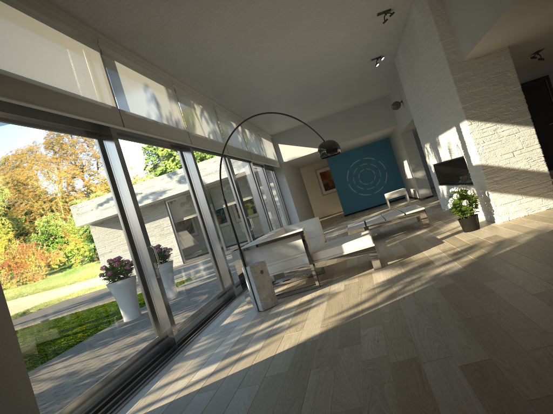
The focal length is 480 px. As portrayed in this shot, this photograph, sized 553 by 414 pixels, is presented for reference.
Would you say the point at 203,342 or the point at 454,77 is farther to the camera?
the point at 454,77

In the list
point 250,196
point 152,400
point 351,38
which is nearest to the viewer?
point 152,400

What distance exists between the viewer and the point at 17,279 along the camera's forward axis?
9.58 ft

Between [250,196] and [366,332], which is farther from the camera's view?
[250,196]

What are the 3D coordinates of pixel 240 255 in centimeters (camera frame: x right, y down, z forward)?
(-40, 61, 530)

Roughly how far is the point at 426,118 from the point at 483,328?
6010mm

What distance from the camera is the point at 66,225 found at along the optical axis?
11.7 feet

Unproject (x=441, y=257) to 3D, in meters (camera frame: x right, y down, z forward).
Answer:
(1.62, 0.56, 4.72)

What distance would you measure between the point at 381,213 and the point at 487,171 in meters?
7.57

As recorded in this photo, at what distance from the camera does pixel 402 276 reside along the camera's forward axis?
4.45 m

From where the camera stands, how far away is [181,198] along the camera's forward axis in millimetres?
5797

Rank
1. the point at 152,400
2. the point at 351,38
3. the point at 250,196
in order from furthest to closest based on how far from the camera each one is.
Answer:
the point at 250,196, the point at 351,38, the point at 152,400

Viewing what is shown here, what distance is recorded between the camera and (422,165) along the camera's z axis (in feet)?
43.3

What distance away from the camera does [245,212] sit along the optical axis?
322 inches

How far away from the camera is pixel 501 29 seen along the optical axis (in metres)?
4.64

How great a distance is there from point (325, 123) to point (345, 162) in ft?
11.8

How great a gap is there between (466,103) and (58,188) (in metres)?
4.52

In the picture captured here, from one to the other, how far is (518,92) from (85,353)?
525cm

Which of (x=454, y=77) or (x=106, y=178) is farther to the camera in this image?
(x=454, y=77)

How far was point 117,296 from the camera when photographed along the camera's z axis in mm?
3938

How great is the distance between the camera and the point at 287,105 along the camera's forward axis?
1048 centimetres

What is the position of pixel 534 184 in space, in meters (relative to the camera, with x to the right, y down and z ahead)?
(3.01, -0.19, 5.58)

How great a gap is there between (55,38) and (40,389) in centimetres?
258
